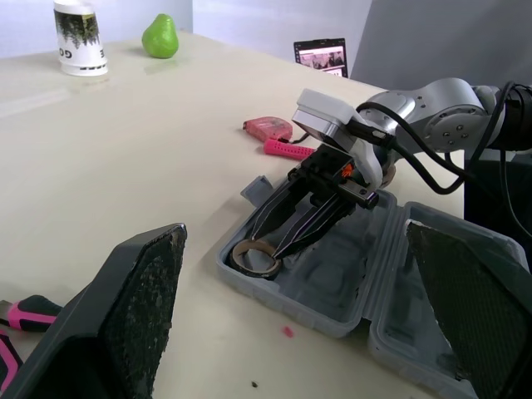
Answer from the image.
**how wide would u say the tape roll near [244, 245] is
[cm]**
~4.1 centimeters.

